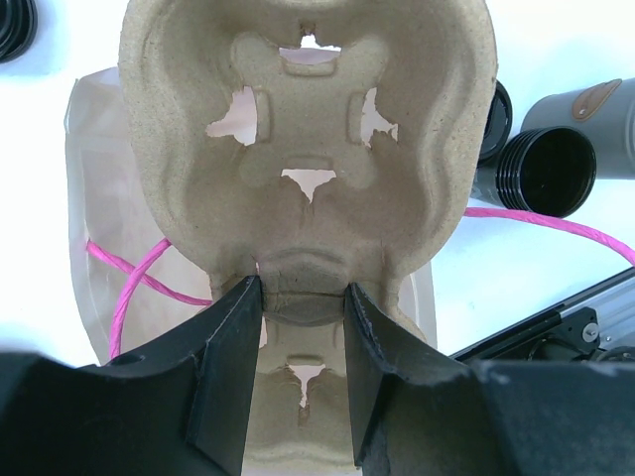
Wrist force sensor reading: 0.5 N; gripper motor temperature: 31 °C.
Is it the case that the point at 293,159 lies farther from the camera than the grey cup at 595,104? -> no
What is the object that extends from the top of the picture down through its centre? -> A pulp cup carrier
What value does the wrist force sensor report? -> 0.5 N
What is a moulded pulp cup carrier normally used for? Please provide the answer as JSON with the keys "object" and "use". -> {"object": "pulp cup carrier", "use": "holding and carrying several drink cups"}
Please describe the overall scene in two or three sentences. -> A black two-fingered gripper is positioned over a brown moulded pulp cup carrier, with a pale, open container and pink cords beneath and around it. Black and grey cylindrical items lie on a white surface at the right, and another black ribbed object is partly visible in the upper left corner.
